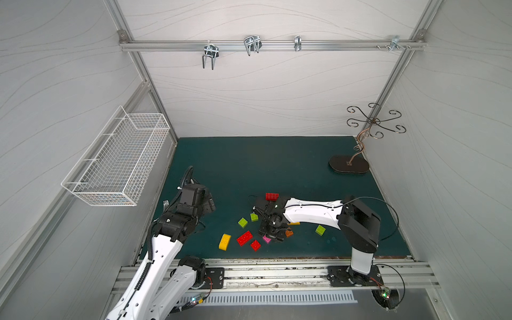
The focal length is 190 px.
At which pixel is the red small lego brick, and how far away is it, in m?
(255, 245), 0.813 m
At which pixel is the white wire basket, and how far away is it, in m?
(115, 167), 0.699 m
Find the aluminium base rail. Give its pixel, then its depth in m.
(248, 274), 0.766 m
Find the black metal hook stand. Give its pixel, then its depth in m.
(342, 163), 1.100 m
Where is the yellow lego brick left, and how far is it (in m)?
(226, 238), 0.832 m
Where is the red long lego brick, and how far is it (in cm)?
(243, 239), 82.6 cm
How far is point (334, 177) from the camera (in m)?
1.064
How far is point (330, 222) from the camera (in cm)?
51.0
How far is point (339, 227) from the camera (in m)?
0.471
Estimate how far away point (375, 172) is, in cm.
113.6
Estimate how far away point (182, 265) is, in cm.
64.3
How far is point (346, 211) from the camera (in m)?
0.518
